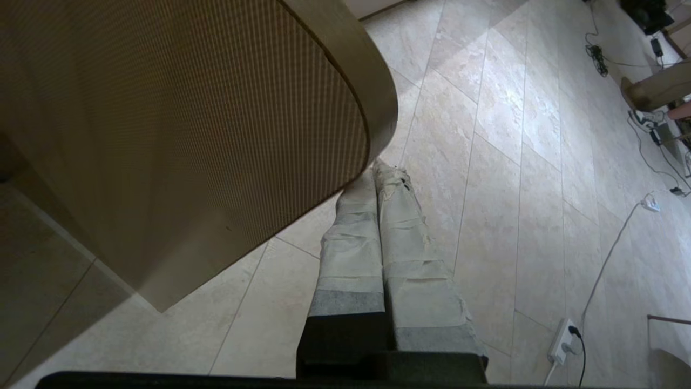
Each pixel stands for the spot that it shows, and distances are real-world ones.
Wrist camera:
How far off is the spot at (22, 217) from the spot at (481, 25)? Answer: 2096 mm
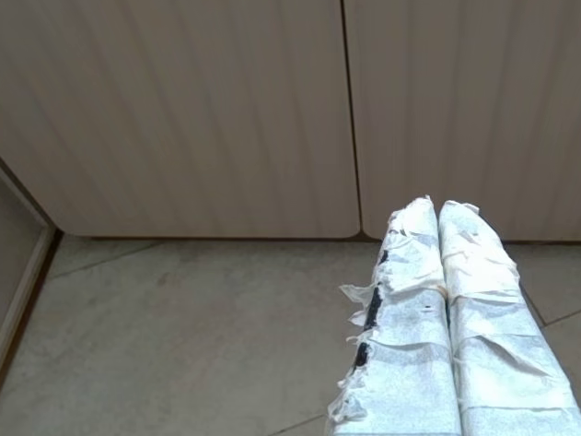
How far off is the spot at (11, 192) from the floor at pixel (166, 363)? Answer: 318 mm
